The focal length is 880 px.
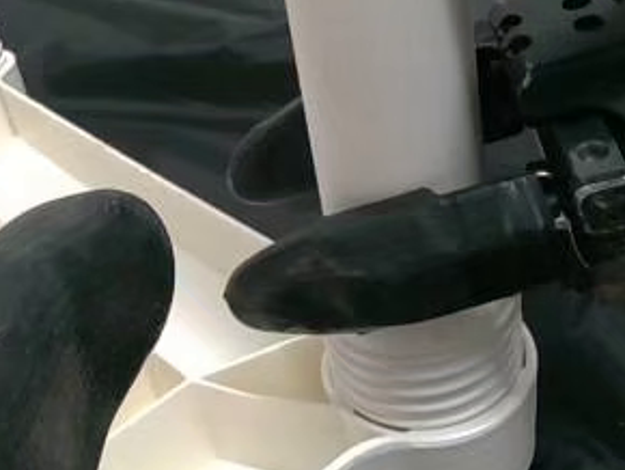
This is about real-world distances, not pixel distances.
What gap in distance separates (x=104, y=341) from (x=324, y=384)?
0.144 metres

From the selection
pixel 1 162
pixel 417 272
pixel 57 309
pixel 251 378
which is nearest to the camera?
pixel 57 309

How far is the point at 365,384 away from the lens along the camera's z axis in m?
0.202

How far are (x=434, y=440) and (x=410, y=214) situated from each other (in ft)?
0.192

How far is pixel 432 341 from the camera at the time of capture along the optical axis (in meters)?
0.188

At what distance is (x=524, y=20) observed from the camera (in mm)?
177

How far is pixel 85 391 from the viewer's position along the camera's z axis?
7.8 cm

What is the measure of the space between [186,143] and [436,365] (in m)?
0.226

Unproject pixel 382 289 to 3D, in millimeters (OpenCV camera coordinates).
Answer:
(13, 10, 166)

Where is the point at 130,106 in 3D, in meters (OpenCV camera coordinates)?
(-0.089, -0.063, 0.430)

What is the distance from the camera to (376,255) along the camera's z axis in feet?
0.543

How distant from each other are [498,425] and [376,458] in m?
0.028

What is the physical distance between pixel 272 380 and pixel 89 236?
14.9cm

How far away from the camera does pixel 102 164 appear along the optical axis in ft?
1.096

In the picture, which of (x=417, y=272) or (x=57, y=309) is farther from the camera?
(x=417, y=272)

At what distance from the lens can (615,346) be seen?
0.789 feet

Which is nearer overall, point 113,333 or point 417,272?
point 113,333

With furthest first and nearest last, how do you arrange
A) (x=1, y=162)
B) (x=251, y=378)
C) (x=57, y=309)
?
(x=1, y=162), (x=251, y=378), (x=57, y=309)

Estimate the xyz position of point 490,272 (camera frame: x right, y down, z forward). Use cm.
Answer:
(3.4, 0.7, 16.7)

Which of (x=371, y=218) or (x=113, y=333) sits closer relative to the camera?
(x=113, y=333)

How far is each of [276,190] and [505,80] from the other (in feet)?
0.254

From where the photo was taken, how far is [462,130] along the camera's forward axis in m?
0.181

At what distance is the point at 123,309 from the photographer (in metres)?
0.088
